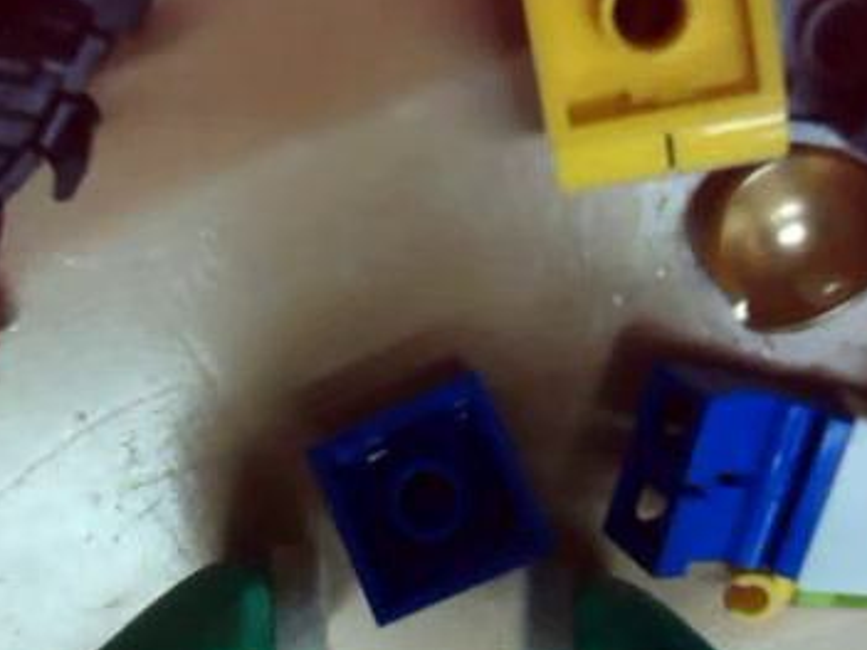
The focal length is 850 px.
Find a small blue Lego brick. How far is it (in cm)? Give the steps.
Position in the image: (433, 505)
Opposite edges: (390, 409), (468, 585)
Apparent span = √((468 − 390)² + (585 − 409)²) = 193 px
Actual span ≈ 2.7 cm
Depth = focal length × actual span ÷ apparent span = 850 × 2.7 ÷ 193 = 11.9 cm
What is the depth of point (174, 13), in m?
0.110
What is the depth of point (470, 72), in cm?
11.2
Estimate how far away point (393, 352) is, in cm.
12.3
